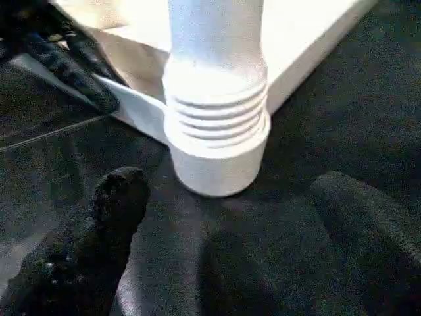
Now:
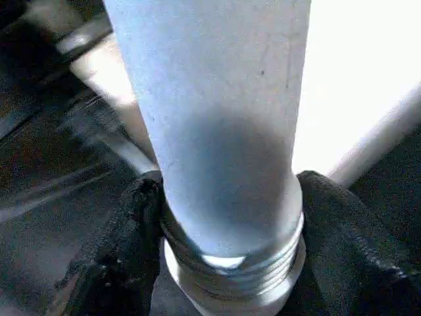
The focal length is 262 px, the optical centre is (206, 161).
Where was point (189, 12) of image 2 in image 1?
out of view
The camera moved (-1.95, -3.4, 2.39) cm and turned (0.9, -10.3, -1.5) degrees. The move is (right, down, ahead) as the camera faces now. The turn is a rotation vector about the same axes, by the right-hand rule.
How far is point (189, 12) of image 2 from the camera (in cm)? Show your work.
Match in image 1: out of view, so can't triangulate
Depth by eye ≈ 4.8 cm
